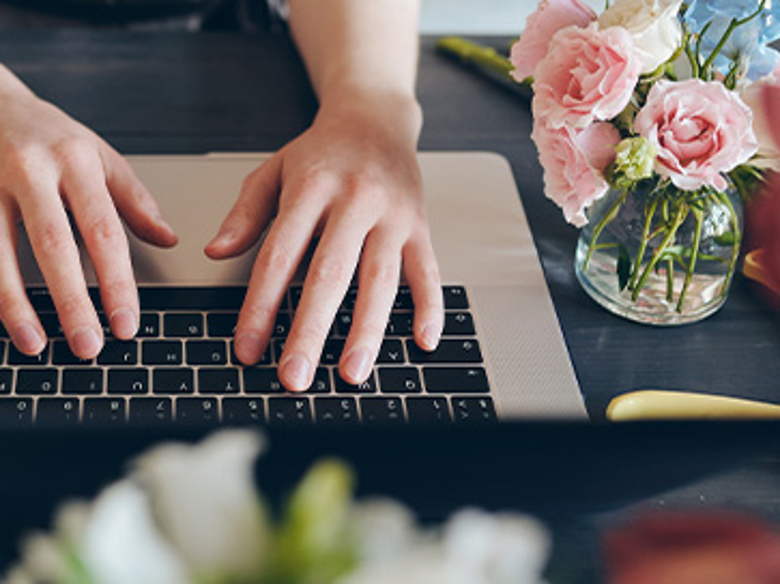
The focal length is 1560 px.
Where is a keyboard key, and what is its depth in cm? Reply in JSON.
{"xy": [192, 297], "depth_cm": 71.4}
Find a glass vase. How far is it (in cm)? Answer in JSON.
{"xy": [660, 252], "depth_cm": 67.9}
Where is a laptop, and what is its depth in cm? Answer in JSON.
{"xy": [181, 340], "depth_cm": 69.2}
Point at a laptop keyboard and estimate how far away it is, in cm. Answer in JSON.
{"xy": [145, 370], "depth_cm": 67.9}
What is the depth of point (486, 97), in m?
0.843
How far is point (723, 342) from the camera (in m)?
0.706
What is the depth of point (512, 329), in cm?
70.2
